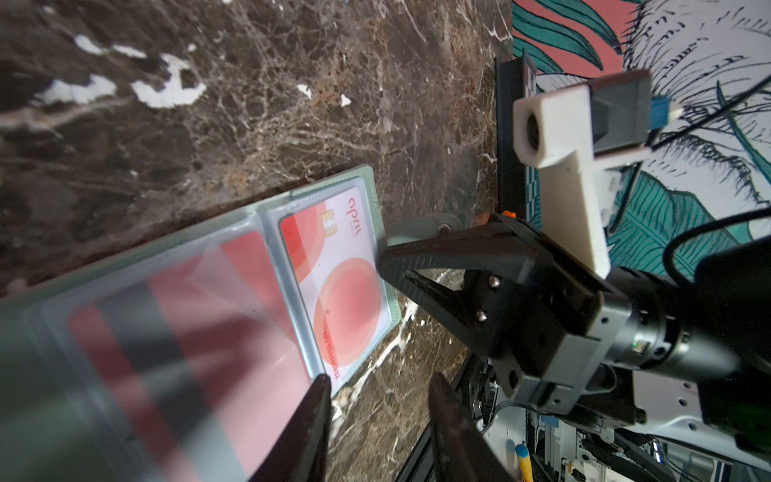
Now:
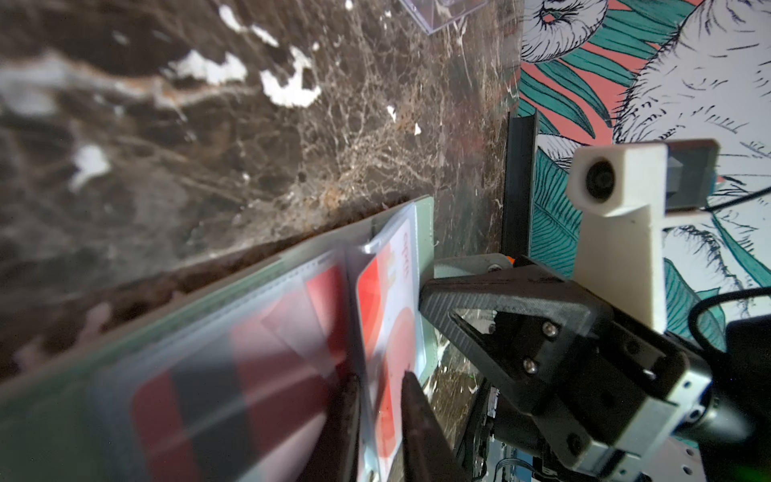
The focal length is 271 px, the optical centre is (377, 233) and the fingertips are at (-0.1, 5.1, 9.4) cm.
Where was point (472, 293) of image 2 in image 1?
[421, 255]
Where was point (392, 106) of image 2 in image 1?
[304, 83]
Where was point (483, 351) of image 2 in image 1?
[439, 304]
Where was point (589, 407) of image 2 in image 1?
[531, 347]
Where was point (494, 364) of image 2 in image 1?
[449, 315]
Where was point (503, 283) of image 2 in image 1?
[453, 243]
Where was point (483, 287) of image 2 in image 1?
[432, 248]
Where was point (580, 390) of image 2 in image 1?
[526, 333]
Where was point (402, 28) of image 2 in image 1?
[307, 4]
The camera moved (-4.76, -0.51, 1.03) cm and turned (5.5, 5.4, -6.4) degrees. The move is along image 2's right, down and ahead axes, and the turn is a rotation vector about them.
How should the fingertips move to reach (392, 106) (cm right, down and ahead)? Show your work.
Same point in image 1: (304, 83)
Lens distortion: small
With the camera's turn undone = (304, 83) rotated by (-5.5, -5.4, 6.4) degrees = (296, 104)
Shift in x = 296 - 392 = -96 px
Pixels from centre = 296 - 377 = -81 px
Depth = (focal length × move right - pixels from centre × move ahead) / shift = (271 × (-4.76) - (-81) × 1.03) / (-96) = (-1289.96 - (-83.43)) / (-96) = -1206.53 / (-96) = 12.6 cm
Right of the camera ≈ 0.7 cm
Down from the camera ≈ -5.5 cm
From the fingertips = (right, down, depth) - fingertips = (0.7, -5.5, 12.6) - (-0.1, 5.1, 9.4) = (0.8, -10.6, 3.2) cm
Would closing now pinch that exact spot? no
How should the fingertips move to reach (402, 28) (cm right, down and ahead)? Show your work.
Same point in image 1: (307, 4)
Lens distortion: small
With the camera's turn undone = (307, 4) rotated by (-5.5, -5.4, 6.4) degrees = (309, 33)
Shift in x = 309 - 402 = -93 px
Pixels from centre = 309 - 377 = -68 px
Depth = (focal length × move right - pixels from centre × move ahead) / shift = (271 × (-4.76) - (-68) × 1.03) / (-93) = (-1289.96 - (-70.04)) / (-93) = -1219.92 / (-93) = 13.1 cm
Right of the camera ≈ 1.2 cm
Down from the camera ≈ -9.2 cm
From the fingertips = (right, down, depth) - fingertips = (1.2, -9.2, 13.1) - (-0.1, 5.1, 9.4) = (1.3, -14.3, 3.7) cm
Would closing now pinch that exact spot? no
